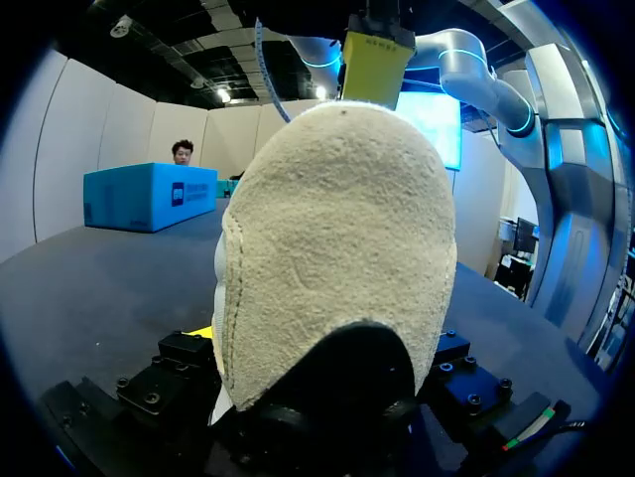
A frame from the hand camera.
Compare the depth of pixel [233, 181] and pixel [231, 225]; which is closer to the camera?
Pixel [231, 225].

Pixel [172, 235] or pixel [220, 139], which one's closer?
Pixel [172, 235].

Camera distance of pixel [481, 202]?
1.95 m.

Where along the depth axis is pixel [284, 81], counting from the camera?
3.55 m.

Report the depth value at pixel [415, 316].
0.05 m.

What's the as-the-crow-flies distance from pixel [481, 202] to pixel [233, 181]?
2.77 m.

